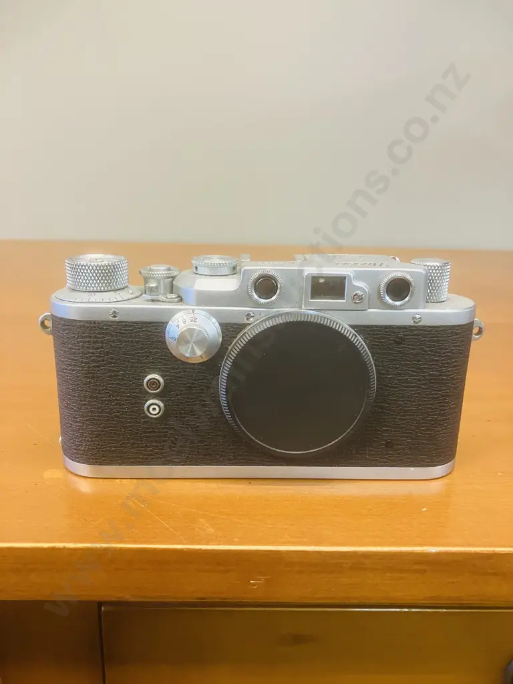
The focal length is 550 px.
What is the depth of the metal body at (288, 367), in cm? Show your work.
Opposite edges: (38, 323), (484, 326)
True span: about 14.4 cm
Span in the image = sqrt((484 - 38)^2 + (326 - 323)^2) = 446 px
Depth = focal length * true span / span in the image = 550 * 14.4 / 446 = 17.8 cm
